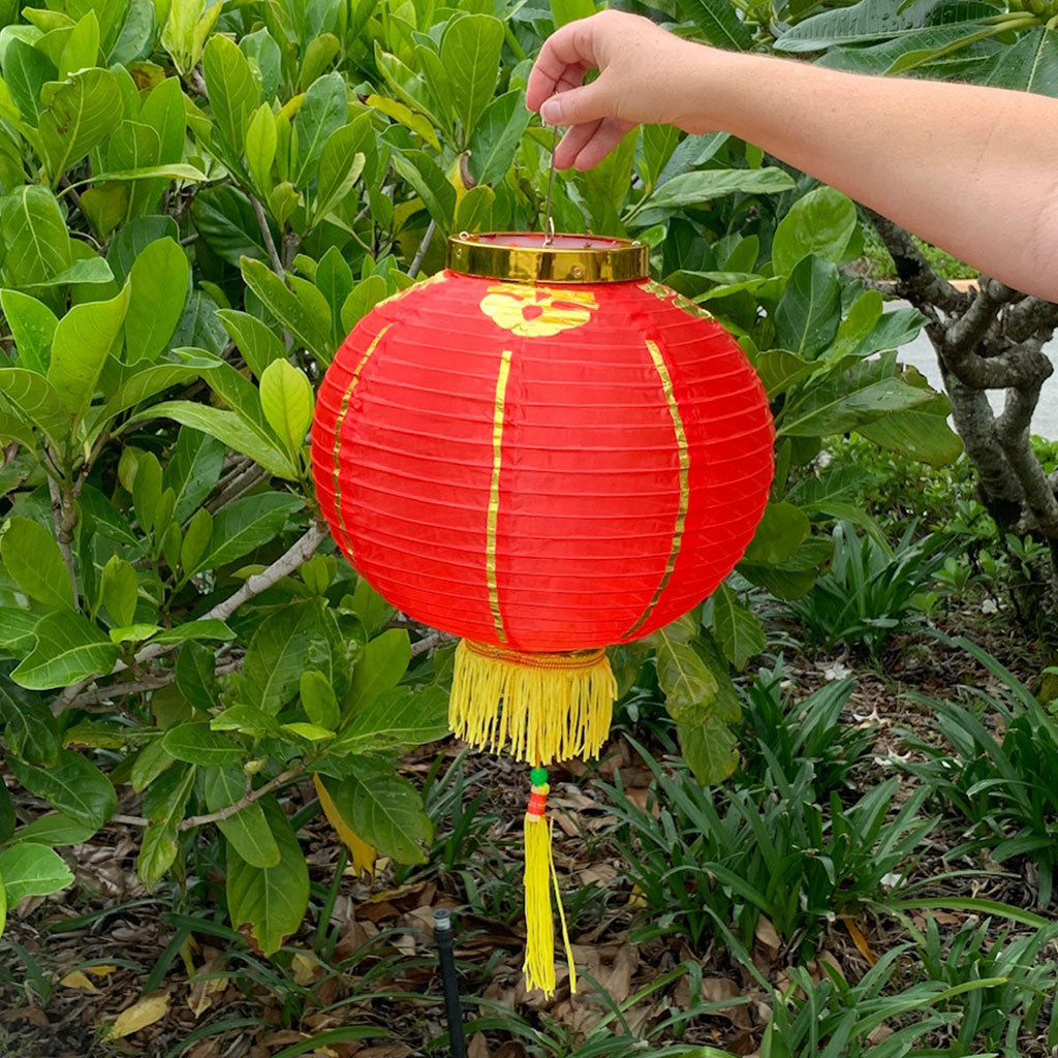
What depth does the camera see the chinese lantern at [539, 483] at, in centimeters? 125 centimeters or so.
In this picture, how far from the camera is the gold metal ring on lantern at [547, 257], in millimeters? I'd estimate 1286 millimeters.
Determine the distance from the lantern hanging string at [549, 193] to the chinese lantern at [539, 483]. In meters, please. roughly 0.19 meters
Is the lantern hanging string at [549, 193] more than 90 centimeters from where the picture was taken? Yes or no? Yes.
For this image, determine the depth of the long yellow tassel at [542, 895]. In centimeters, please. I'd say 148 centimeters.
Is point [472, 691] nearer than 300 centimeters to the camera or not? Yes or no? Yes.
